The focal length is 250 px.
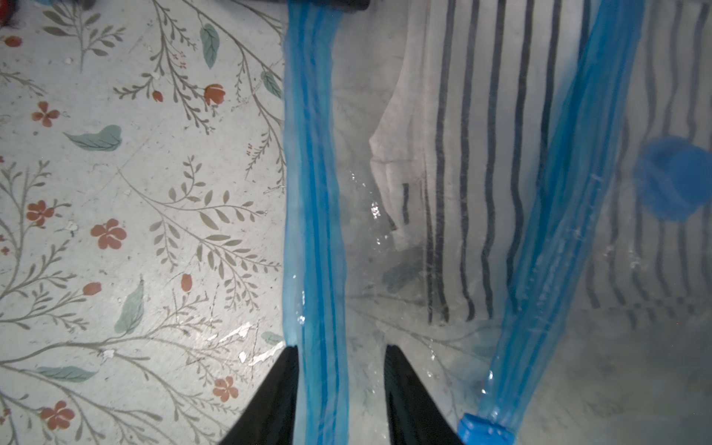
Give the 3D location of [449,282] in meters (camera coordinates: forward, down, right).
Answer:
(0.161, 0.038, 0.067)

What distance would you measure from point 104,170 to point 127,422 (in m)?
0.132

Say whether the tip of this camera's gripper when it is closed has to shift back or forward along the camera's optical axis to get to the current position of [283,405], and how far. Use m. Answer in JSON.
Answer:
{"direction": "back", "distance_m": 0.028}

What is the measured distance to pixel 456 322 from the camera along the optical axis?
0.530 feet

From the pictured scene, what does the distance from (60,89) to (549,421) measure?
35.2cm

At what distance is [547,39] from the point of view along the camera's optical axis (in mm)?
170

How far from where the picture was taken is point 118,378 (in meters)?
0.138

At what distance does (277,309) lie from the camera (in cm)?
14.8

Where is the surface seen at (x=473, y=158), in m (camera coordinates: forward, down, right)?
(0.163, -0.037, 0.084)

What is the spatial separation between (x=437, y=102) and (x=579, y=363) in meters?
0.192

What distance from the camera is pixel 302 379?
78 mm

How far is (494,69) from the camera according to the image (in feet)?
0.543

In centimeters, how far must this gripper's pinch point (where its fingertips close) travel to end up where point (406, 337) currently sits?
7.6

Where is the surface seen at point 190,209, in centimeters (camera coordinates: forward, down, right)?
(14.3, -0.5, -8.9)

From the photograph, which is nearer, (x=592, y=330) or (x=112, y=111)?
(x=112, y=111)

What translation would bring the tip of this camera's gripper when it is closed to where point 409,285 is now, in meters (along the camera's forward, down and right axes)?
(0.063, -0.012, 0.040)

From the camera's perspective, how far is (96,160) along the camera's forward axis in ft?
0.450

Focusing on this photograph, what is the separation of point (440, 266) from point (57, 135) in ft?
0.754

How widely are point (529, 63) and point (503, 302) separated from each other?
0.151m

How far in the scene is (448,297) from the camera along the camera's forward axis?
0.161 metres

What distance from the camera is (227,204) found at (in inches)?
5.72

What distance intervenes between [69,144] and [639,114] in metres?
0.365

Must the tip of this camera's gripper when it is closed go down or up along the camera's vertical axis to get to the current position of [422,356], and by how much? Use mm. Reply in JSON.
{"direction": "down", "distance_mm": 31}

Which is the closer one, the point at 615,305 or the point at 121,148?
the point at 121,148

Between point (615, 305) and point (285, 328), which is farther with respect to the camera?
point (615, 305)
